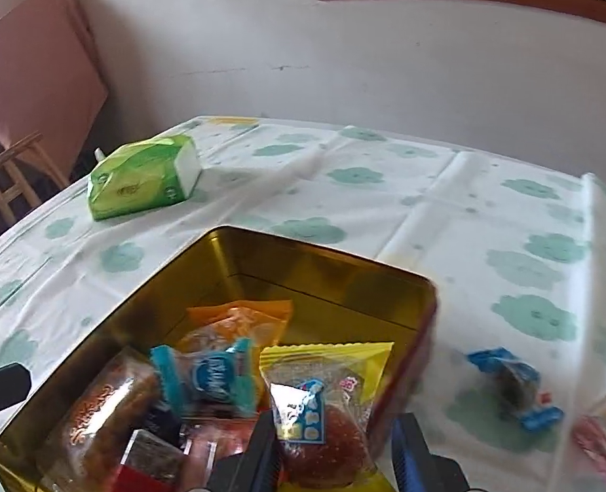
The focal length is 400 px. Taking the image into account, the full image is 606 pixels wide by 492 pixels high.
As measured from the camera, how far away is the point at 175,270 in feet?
0.921

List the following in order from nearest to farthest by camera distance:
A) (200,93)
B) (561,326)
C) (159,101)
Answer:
(561,326) → (200,93) → (159,101)

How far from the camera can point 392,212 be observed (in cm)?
38.6

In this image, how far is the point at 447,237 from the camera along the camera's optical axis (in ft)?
1.130

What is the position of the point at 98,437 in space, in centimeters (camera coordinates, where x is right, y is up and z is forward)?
(-11.3, -9.7, 17.9)

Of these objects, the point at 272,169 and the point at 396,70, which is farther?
the point at 396,70

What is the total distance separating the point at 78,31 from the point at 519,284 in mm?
2528

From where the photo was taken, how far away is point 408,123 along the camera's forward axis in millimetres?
1218

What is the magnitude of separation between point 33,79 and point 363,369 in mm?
2419

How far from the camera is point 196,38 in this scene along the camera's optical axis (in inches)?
61.13

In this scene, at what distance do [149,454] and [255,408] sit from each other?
68mm

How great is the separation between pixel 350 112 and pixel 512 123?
541 millimetres

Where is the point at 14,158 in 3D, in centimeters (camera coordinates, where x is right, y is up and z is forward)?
(-96.4, 33.9, 107.9)

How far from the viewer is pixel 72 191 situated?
0.602 metres

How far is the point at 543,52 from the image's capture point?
853mm

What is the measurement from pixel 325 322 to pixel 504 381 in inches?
5.02

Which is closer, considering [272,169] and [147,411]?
[147,411]

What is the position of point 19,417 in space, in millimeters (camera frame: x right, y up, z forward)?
(-172, -91, 180)

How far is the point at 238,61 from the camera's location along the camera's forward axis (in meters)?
1.495

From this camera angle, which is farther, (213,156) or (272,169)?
(213,156)

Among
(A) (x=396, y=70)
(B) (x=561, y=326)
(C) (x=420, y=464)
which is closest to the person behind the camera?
(C) (x=420, y=464)

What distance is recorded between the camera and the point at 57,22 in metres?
1.726

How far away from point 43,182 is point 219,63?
3.745ft
